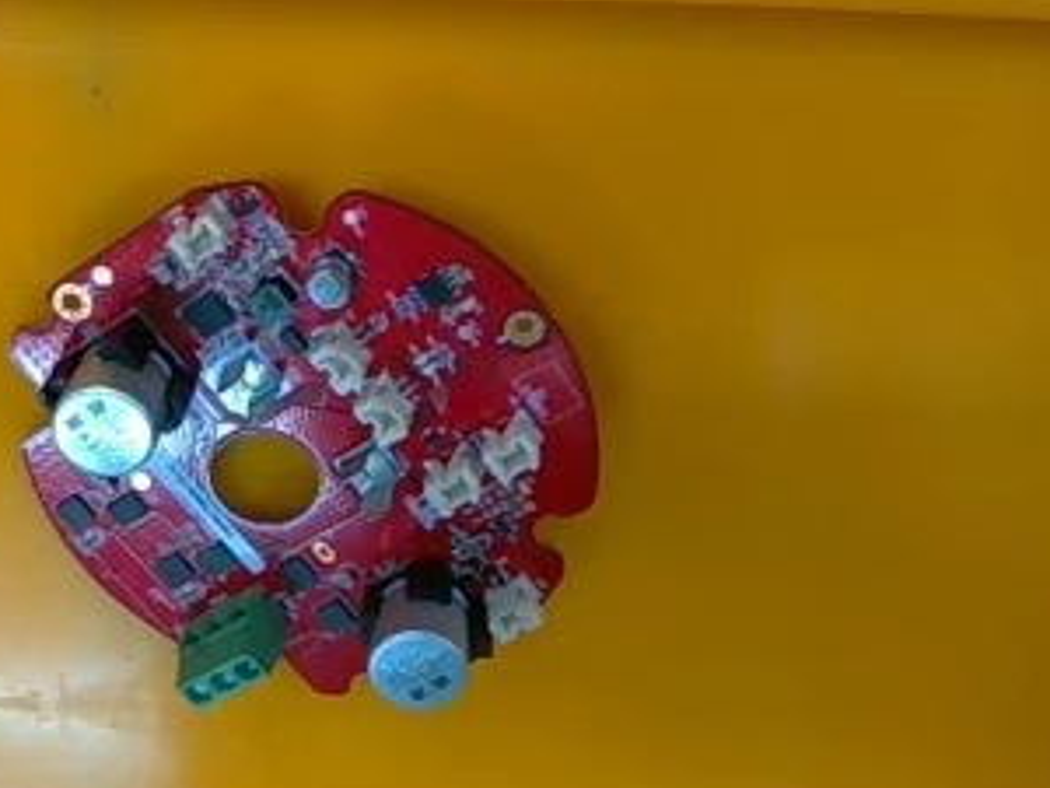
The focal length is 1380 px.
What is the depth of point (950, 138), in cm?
21.6
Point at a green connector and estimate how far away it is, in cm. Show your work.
Pixel: (236, 642)
Edge pixels: (180, 668), (282, 622)
Size in pixels = √((282 - 180)² + (668 - 622)²) = 112 px
Real size ≈ 1.8 cm
Distance from the camera = focal length × real size / size in pixels = 1380 × 1.8 / 112 = 22.2 cm
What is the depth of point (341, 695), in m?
0.24
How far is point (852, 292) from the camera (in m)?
0.22
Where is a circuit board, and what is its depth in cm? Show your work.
Pixel: (414, 386)
Edge pixels: (46, 325), (537, 521)
Size in pixels = √((537 - 46)² + (521 - 325)²) = 529 px
Real size ≈ 8.4 cm
Distance from the camera = focal length × real size / size in pixels = 1380 × 8.4 / 529 = 21.9 cm
